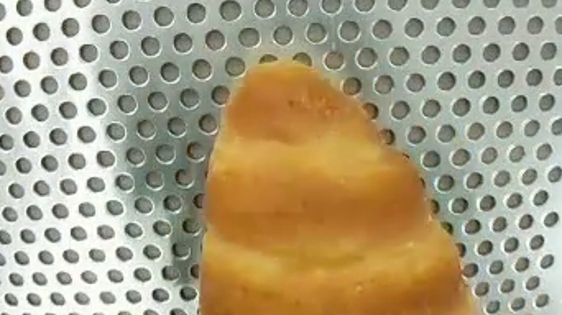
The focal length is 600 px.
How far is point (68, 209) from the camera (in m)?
0.153
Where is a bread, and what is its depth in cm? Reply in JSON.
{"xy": [332, 287], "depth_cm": 11.8}
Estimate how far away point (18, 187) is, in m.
0.151
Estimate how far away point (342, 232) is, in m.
0.118
